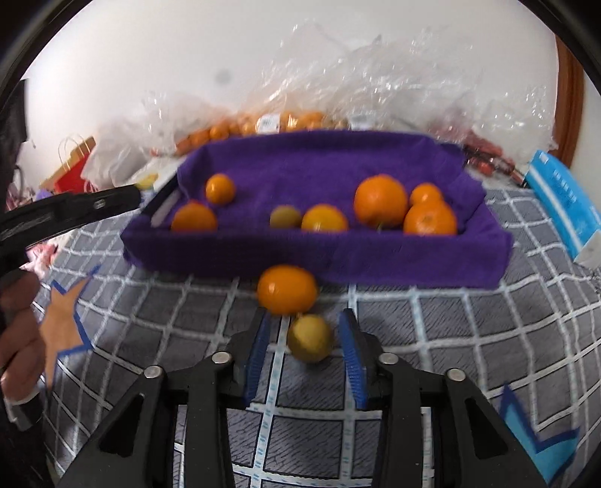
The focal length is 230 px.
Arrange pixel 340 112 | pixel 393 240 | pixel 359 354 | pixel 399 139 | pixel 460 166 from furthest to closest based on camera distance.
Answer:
pixel 340 112 > pixel 399 139 > pixel 460 166 > pixel 393 240 > pixel 359 354

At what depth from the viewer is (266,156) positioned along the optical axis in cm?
29.3

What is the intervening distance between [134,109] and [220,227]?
34.4 cm

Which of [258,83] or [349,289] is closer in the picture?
[349,289]

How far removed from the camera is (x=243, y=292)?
6.24 inches

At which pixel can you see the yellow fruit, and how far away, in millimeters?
(310,338), 109 millimeters

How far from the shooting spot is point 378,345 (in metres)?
0.087

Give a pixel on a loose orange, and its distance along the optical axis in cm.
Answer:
(287,289), 13.0 cm

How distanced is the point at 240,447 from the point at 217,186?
218 mm

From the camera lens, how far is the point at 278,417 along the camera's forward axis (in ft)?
0.322

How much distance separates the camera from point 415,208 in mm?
152

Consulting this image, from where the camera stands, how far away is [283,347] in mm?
128

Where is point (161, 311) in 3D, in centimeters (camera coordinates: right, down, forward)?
(-11.1, 4.3, 15.0)

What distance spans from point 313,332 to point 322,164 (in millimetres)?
218

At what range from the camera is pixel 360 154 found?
0.274 meters

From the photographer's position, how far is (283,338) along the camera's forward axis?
0.133 m

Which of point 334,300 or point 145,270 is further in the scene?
point 145,270

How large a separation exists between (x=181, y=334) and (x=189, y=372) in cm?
7.9

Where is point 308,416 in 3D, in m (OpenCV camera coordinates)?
(0.002, 0.082, 0.098)
